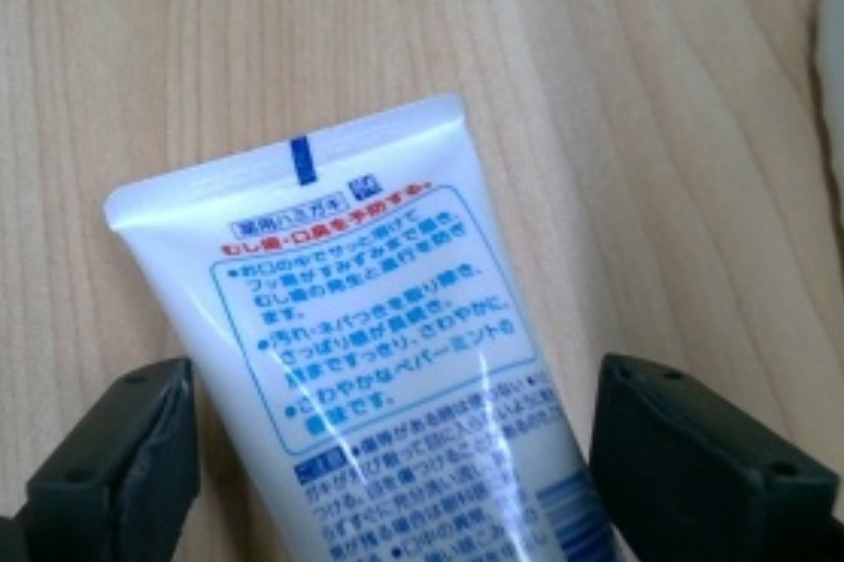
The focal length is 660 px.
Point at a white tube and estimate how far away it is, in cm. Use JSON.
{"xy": [381, 384], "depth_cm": 9.2}
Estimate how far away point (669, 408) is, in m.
0.07
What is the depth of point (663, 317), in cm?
12.3
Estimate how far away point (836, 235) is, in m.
0.13
